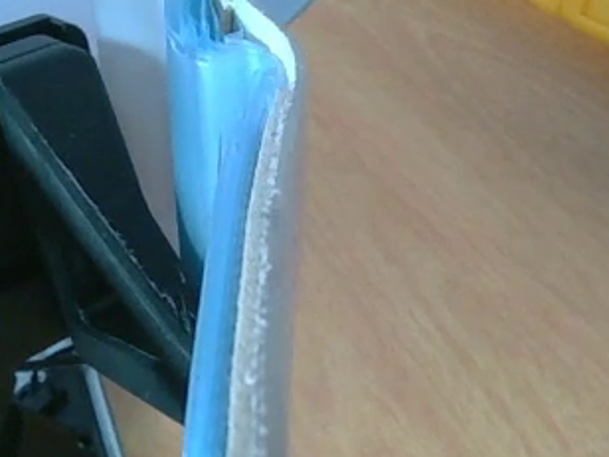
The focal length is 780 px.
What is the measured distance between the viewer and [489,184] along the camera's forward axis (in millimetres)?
454

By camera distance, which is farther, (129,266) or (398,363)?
(398,363)

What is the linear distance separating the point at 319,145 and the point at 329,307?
0.440 ft

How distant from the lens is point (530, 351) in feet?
1.273

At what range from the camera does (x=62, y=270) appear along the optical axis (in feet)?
0.530

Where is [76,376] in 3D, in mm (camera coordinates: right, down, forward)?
(-168, 109, 558)

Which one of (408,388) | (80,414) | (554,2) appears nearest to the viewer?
(408,388)

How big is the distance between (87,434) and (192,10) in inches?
17.95

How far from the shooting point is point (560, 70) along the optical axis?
1.537 ft

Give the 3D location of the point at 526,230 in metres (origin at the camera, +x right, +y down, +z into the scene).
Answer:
(0.118, 0.001, 0.425)

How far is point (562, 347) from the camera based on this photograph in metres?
0.380

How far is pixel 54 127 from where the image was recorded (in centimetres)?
13.4

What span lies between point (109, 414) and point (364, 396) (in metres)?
0.200

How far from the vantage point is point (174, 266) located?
0.397ft

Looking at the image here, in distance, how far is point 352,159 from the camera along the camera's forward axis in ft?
1.737

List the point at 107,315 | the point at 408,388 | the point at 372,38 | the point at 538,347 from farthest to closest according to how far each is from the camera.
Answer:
the point at 372,38 → the point at 408,388 → the point at 538,347 → the point at 107,315

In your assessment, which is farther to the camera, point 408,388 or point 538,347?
point 408,388

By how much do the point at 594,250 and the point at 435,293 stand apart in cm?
8.5

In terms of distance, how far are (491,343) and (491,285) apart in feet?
0.107

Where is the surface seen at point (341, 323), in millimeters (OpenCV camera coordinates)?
(21, 56, 462)

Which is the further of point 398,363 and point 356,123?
point 356,123

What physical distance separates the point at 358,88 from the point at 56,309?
42.0 centimetres

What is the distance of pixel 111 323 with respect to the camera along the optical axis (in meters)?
0.150
